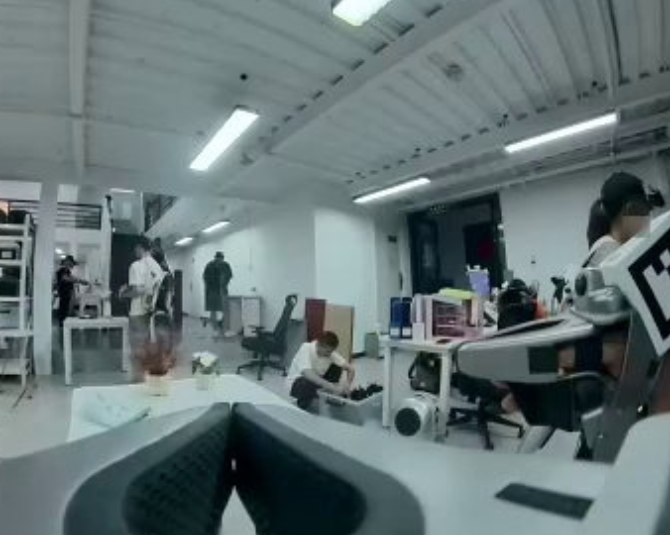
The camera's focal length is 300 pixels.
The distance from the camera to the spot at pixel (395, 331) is 2.37 m.
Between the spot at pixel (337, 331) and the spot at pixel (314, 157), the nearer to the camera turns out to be the spot at pixel (314, 157).
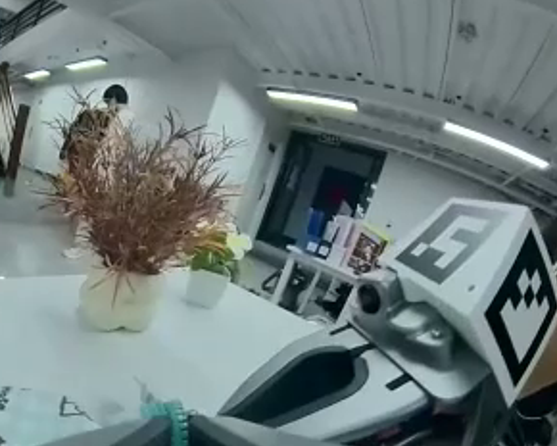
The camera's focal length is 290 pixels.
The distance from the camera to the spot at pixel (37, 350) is 0.19 m.
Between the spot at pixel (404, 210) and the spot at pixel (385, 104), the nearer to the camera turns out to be the spot at pixel (385, 104).
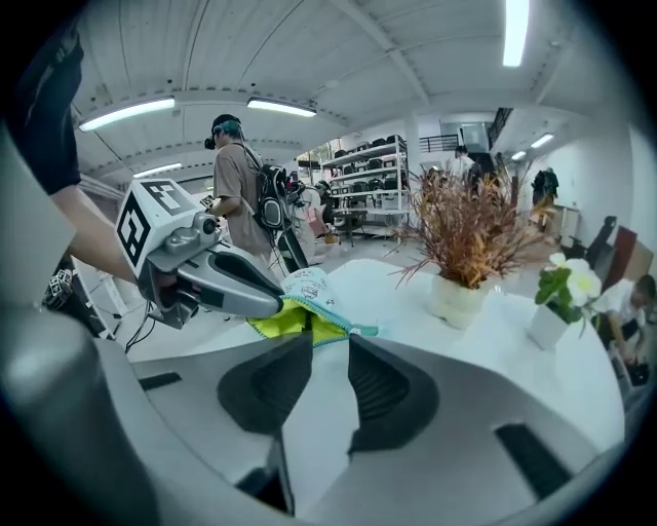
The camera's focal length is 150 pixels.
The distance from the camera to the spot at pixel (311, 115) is 2.20 m.
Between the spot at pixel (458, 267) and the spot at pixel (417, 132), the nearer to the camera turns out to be the spot at pixel (458, 267).
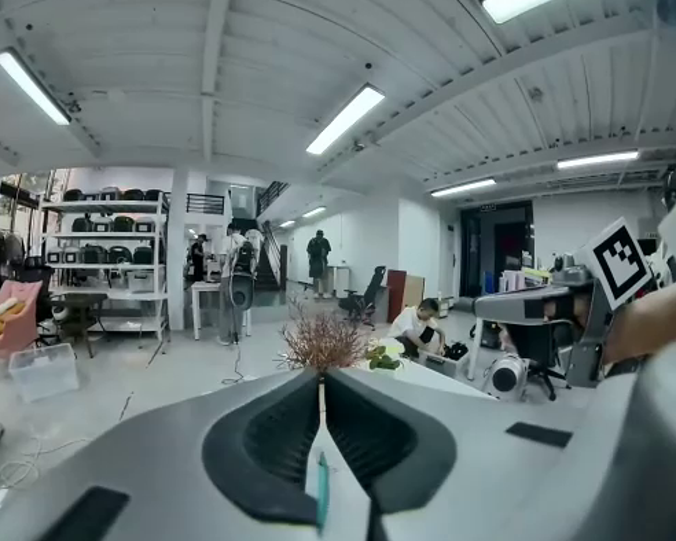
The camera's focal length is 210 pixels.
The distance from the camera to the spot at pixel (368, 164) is 3.37 m.
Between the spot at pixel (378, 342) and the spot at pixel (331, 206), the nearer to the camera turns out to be the spot at pixel (378, 342).
